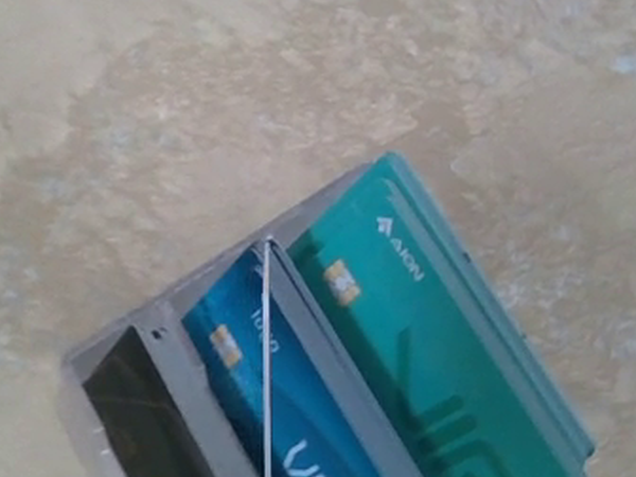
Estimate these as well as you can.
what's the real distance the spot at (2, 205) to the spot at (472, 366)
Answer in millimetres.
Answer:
The distance is about 175 millimetres.
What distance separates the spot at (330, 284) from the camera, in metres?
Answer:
It's roughly 0.198 metres from the lens.
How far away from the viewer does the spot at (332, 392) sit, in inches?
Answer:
It's about 6.9 inches away.
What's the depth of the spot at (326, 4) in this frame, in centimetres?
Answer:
The depth is 28.4 centimetres.
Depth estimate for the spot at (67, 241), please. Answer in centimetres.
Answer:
About 25.6 centimetres.
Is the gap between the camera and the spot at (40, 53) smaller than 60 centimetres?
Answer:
Yes
